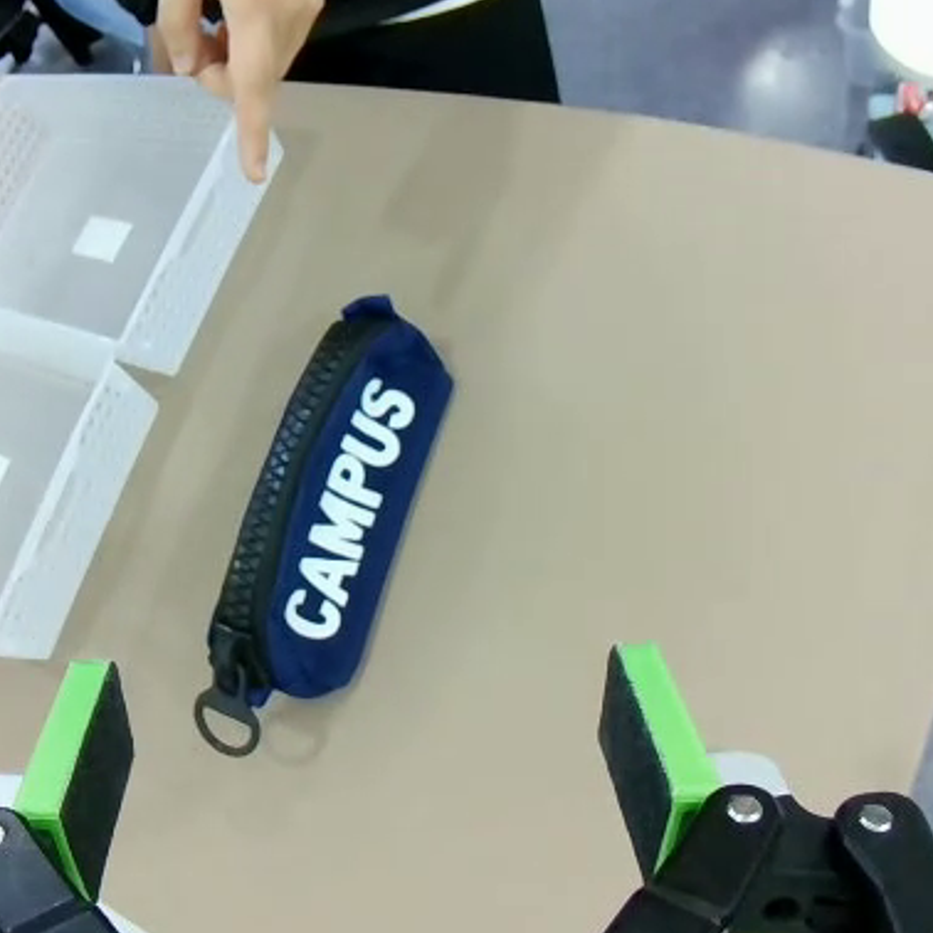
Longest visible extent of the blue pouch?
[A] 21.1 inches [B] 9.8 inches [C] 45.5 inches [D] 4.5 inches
B

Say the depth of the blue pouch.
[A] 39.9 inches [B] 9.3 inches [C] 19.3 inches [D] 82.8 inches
C

